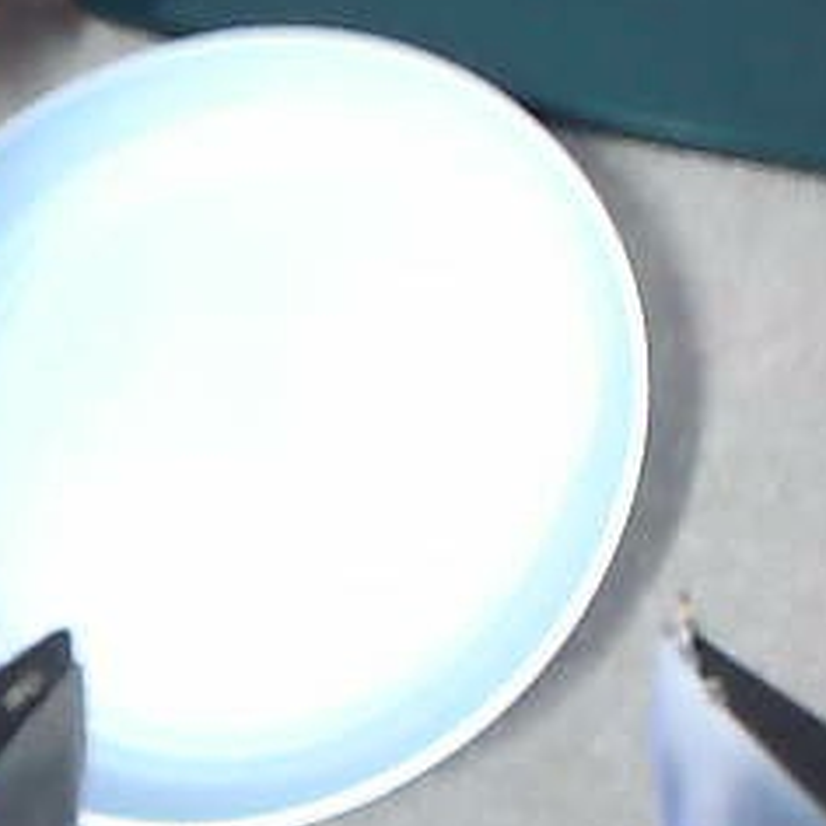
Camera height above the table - 34.9 cm
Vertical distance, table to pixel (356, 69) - 1.9 cm
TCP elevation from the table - 22.6 cm
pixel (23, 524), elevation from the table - 0.0 cm
